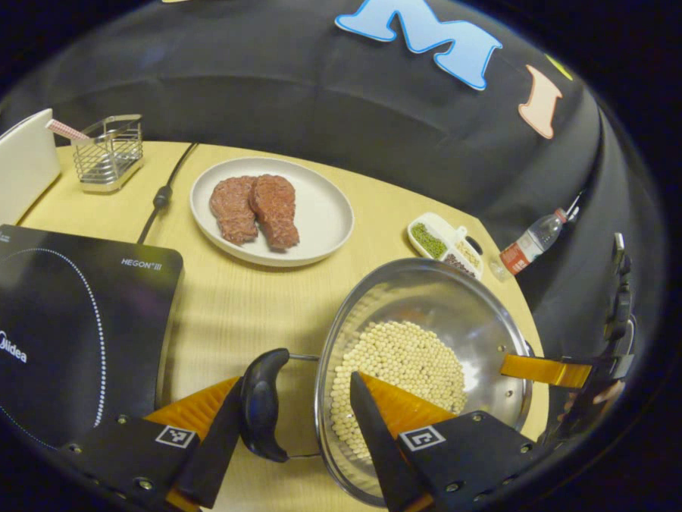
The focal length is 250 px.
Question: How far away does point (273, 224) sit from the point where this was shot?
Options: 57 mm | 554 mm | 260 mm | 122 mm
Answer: 260 mm

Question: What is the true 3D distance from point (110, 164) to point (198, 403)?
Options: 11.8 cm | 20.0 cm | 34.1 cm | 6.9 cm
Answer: 34.1 cm

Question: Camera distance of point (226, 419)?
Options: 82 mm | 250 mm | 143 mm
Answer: 82 mm

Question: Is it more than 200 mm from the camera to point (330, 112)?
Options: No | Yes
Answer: Yes

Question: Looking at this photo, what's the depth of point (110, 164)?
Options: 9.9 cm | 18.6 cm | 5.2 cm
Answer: 18.6 cm

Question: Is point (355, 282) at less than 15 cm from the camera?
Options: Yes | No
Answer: No

